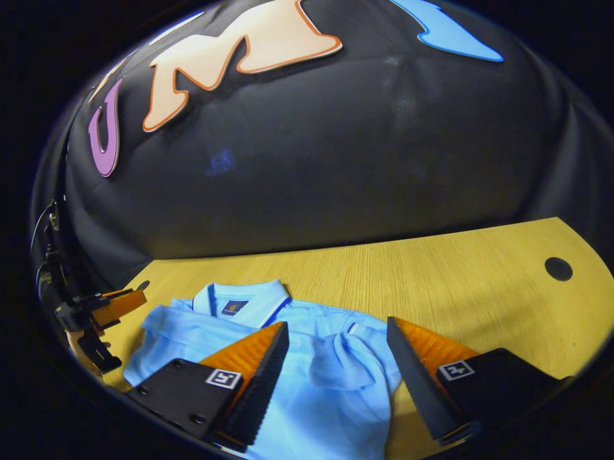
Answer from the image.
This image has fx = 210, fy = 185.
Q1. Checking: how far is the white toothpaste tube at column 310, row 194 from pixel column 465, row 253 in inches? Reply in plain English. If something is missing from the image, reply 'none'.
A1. none

Q2. Locate the shirt and estimate the distance from the camera (inches). If something is missing from the image, reply 'none'.
A2. column 322, row 377, 6in

Q3. Along the viewing direction, how far away is pixel column 256, row 216 in inches? Reply in plain English.
A3. Pixel column 256, row 216 appears at a camera distance of 13in.

Q4. What is the direct line distance between pixel column 208, row 344 and pixel column 247, row 316 in inches? Reply in plain English.
A4. Measured point to point, pixel column 208, row 344 and pixel column 247, row 316 are 3in apart.

Q5. Can you see the collar? Return a boolean.
A5. true

